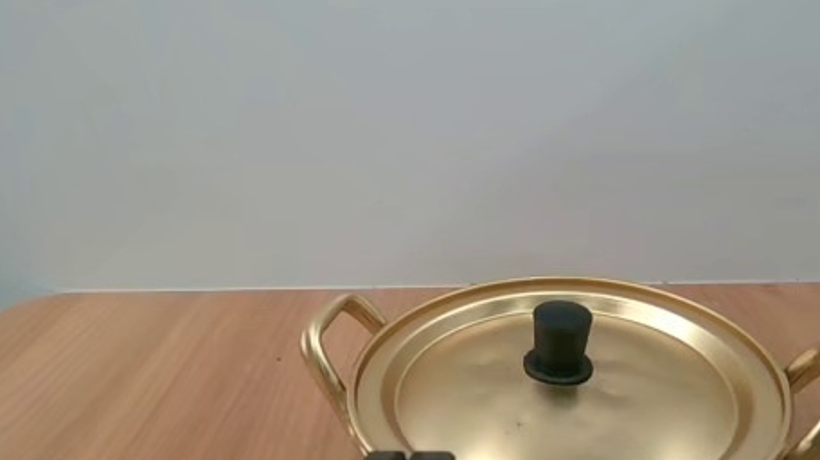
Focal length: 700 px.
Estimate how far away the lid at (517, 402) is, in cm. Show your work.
True span ≈ 16.2 cm
Opposite edges: (349, 393), (787, 419)
Span in the image = √((787 - 349)² + (419 - 393)²) = 439 px
Distance from the camera = focal length · true span / span in the image = 700 · 16.2 / 439 = 25.8 cm
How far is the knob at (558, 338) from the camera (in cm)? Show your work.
True span ≈ 3.2 cm
Opposite edges: (558, 300), (558, 385)
Span in the image = 385 - 300 = 85 px
Distance from the camera = focal length · true span / span in the image = 700 · 3.2 / 85 = 26.4 cm
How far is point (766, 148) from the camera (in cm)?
45.2
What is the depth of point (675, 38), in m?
0.418
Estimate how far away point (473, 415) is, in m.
0.257
